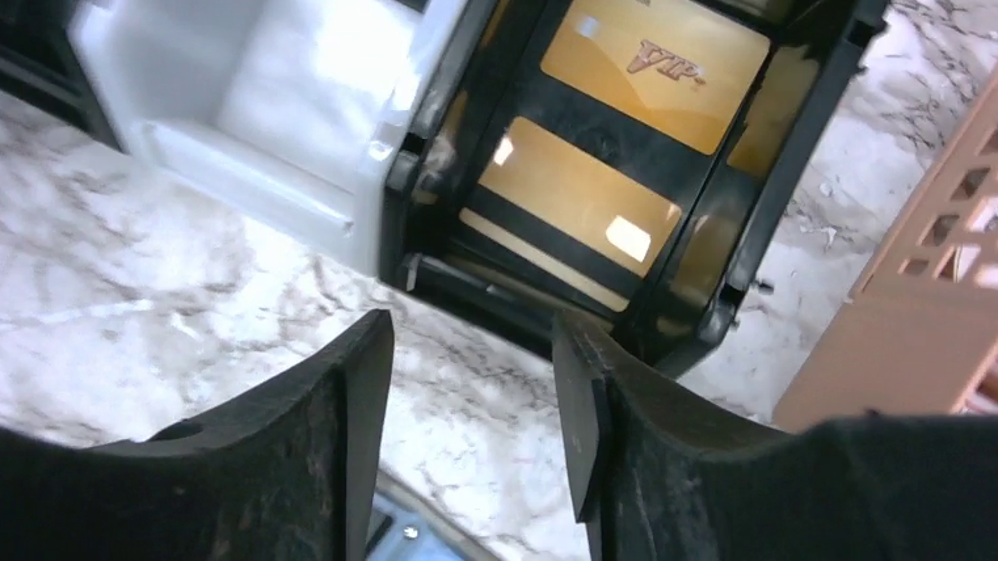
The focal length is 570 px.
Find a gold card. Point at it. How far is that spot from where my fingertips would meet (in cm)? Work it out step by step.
Where the fingertips would meet: at (473, 320), depth ≈ 14.9 cm
Gold card: at (648, 50), depth ≈ 24.7 cm
Ahead = object depth - fingertip depth = 24.7 - 14.9 = 9.8 cm
Right of the fingertips ≈ 7.2 cm
Down from the fingertips ≈ -10.6 cm
Straight-line distance = √(ahead² + right² + down²) = √(9.8² + 7.2² + (-10.6)²) = 16.1 cm
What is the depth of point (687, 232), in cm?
23.9
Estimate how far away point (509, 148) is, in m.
0.255
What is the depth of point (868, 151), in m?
0.247
